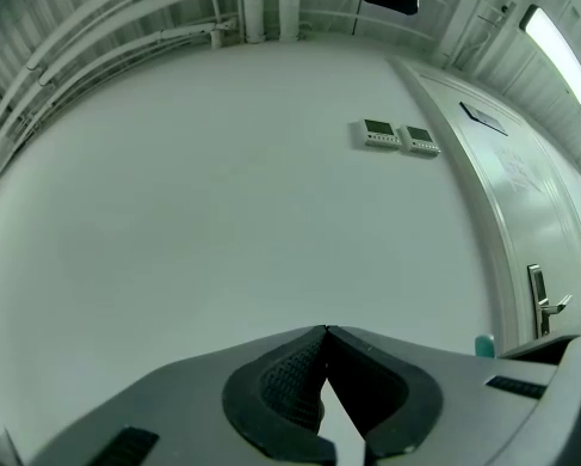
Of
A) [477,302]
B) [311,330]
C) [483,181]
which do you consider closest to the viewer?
[311,330]

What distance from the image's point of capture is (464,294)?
221 mm

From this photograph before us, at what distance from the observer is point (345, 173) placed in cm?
31.9

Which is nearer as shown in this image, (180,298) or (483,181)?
(180,298)

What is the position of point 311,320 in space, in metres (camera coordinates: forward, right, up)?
(0.232, 0.027, -0.121)

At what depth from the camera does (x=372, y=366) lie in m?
0.059

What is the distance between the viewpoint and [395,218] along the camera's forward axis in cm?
28.1

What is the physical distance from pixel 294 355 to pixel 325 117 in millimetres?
464

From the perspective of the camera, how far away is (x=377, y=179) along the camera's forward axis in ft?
1.027

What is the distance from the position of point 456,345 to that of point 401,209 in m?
0.264

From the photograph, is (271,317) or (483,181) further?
(483,181)

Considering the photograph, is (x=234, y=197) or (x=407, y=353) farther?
(x=234, y=197)

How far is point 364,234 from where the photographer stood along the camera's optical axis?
27.2 centimetres

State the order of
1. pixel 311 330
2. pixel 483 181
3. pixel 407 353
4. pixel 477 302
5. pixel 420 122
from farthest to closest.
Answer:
pixel 420 122 → pixel 483 181 → pixel 477 302 → pixel 311 330 → pixel 407 353

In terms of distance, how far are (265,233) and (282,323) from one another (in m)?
0.134

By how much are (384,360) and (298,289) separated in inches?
7.75

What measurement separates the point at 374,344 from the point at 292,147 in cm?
36.1

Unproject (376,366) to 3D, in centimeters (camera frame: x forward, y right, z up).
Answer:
(5.6, 3.2, -5.4)

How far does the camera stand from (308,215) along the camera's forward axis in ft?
0.949

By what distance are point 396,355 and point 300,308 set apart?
0.193m

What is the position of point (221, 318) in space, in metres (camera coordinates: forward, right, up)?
(0.241, -0.101, -0.119)

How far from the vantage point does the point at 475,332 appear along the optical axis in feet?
0.631

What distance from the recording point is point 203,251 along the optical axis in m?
0.279
